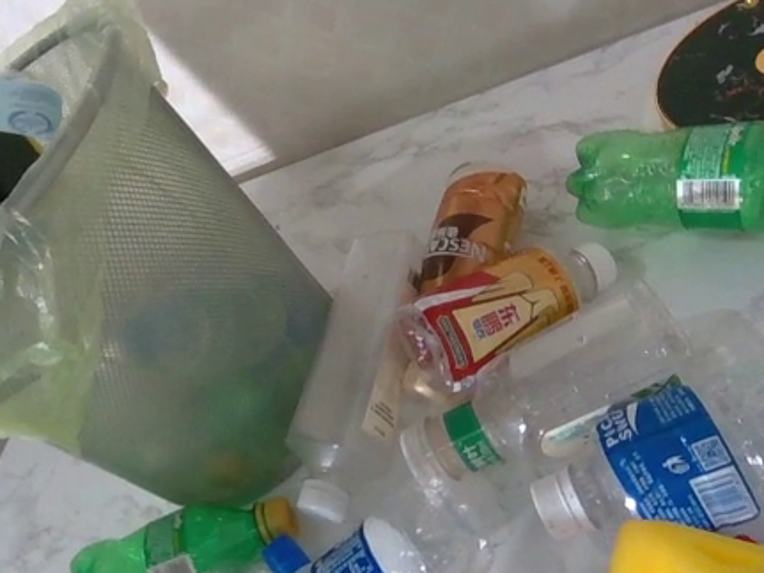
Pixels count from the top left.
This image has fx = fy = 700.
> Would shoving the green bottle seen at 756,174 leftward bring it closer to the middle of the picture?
Yes.
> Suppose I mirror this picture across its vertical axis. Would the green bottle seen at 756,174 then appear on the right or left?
Left.
